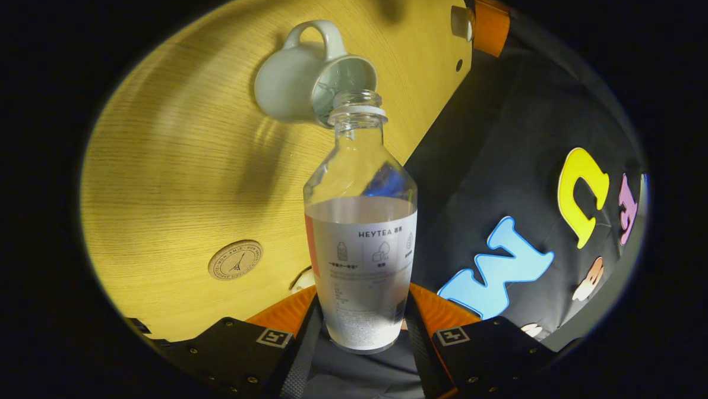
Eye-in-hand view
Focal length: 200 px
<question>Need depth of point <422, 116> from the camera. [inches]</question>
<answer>Close to 16.1 inches.</answer>
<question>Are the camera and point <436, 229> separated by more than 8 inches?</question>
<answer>yes</answer>
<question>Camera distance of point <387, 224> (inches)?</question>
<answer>3.0 inches or so.</answer>
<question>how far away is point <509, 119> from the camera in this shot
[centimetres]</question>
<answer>Around 36.8 centimetres.</answer>
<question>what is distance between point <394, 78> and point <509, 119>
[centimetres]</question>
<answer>I'd say 41.7 centimetres.</answer>
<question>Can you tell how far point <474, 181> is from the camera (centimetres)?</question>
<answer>Around 43.5 centimetres.</answer>
